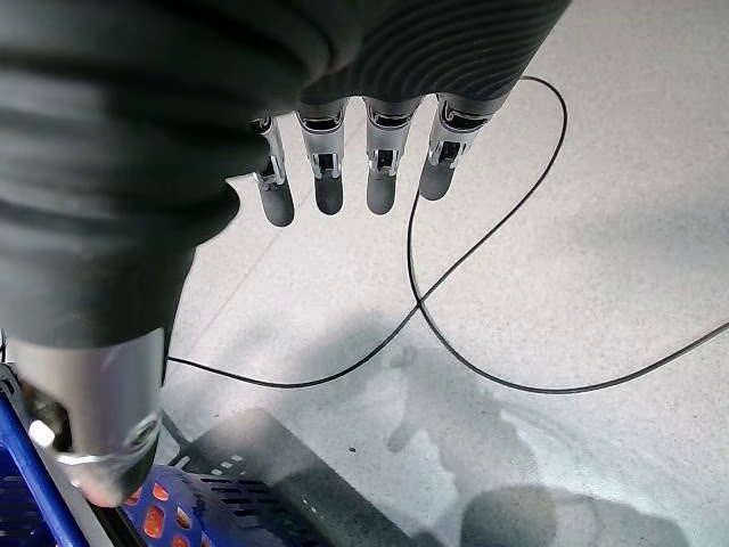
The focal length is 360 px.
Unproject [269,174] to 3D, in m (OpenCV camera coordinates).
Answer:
(-0.033, -0.048, 0.152)

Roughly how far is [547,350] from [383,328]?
0.673 feet

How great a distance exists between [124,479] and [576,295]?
49.1cm

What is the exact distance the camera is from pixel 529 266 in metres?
0.470

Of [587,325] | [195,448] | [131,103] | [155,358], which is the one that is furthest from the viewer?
[195,448]

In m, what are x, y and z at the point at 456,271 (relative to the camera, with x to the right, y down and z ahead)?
(0.153, -0.023, 0.503)

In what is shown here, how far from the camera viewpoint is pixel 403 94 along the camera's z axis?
0.282ft

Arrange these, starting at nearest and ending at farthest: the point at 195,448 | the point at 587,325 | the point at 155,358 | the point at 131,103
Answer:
the point at 131,103 < the point at 155,358 < the point at 587,325 < the point at 195,448

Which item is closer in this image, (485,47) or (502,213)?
(485,47)

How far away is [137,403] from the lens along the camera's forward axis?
6.2 centimetres

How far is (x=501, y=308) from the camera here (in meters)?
0.462

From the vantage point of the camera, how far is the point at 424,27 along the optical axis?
67mm

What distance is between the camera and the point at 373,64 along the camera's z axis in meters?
0.075

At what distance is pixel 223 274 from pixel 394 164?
555mm

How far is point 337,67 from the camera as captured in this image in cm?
6.4

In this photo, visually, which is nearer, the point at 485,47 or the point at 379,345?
the point at 485,47

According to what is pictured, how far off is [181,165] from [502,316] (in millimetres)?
470

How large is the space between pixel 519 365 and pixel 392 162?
360 mm

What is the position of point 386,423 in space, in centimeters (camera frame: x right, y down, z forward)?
(5.0, 17.4, 46.0)

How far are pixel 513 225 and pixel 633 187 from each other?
0.152 meters

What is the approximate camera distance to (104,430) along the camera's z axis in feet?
0.198

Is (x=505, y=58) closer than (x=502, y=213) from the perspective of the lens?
Yes

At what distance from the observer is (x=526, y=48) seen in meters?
0.079
